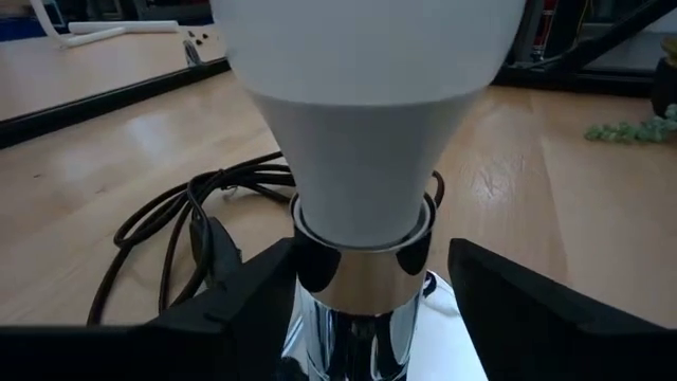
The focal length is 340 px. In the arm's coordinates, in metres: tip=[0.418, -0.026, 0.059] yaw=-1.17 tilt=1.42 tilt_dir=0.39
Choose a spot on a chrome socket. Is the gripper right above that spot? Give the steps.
Chrome socket: pixel (360, 291)
Spot straight below the gripper: (360, 364)
Error right in the picture ≈ -0.005 m
Error up in the picture ≈ -0.022 m, ignoring height (the point only appears above the landing spot because of the viewpoint)
Picture right, in the arm's axes = (cos(yaw), sin(yaw)) = (cos(-1.17), sin(-1.17)) = (0.390, -0.921)
Picture up, in the arm's axes = (-sin(yaw), cos(yaw)) = (0.921, 0.390)
Move = error right × picture right + error up × picture up = -0.005 × (0.390, -0.921) + (-0.022) × (0.921, 0.390) = (-0.022, -0.004) m
Goal = tip + move = (0.418, -0.026) + (-0.022, -0.004) = (0.396, -0.030) m
Length of the move = √((-0.022)² + (-0.004)²) = 0.022 m
Lined up (within 0.02 m)? 0.022 ≥ 0.02, so no
